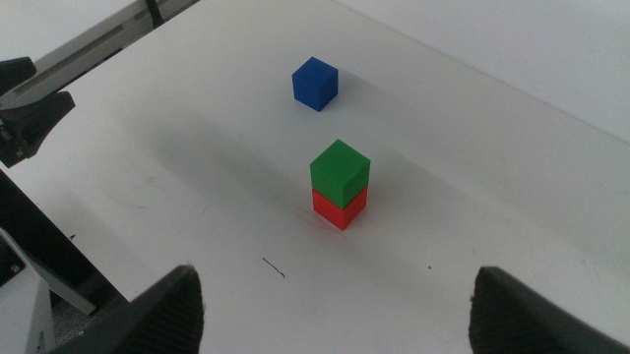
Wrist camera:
The axial distance from the jaws to the short dark scratch located at (x=273, y=265) is 36.9 cm.
In the left-right direction, the green cube located at (x=340, y=169) is displaced from the claw by 1.9 cm to the right.
The forward offset of the green cube located at (x=340, y=169) from the gripper's fingertips along the gripper's axis is 36.0 cm.
